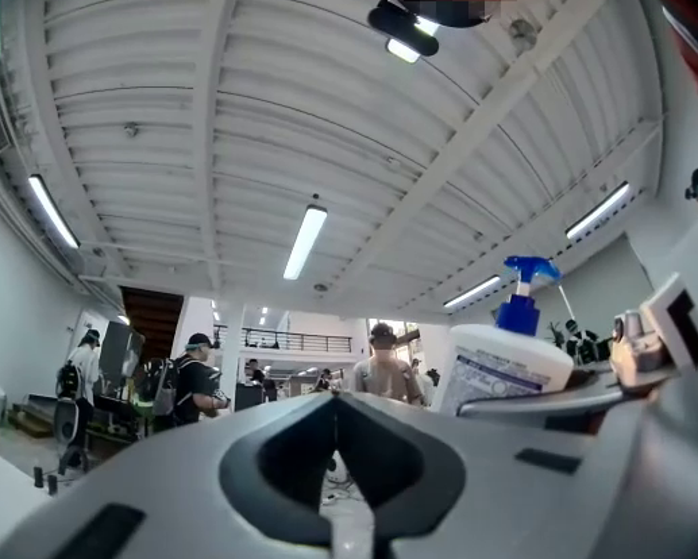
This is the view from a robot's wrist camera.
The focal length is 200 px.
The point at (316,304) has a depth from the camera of 3.615 m.
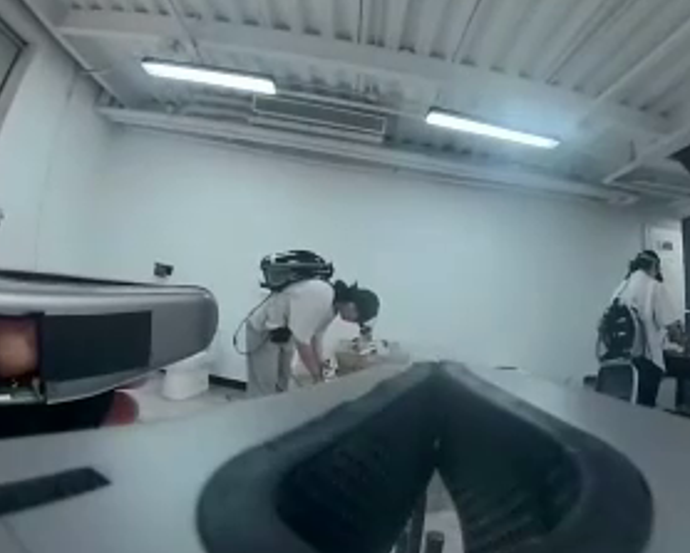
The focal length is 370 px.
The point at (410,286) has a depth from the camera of 3.687 m.
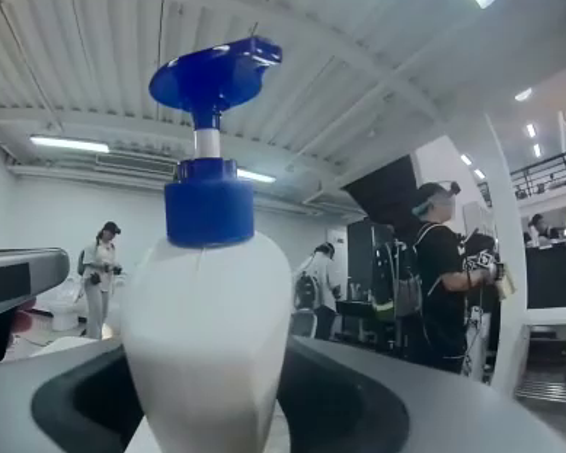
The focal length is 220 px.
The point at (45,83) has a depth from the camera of 1.144 m.
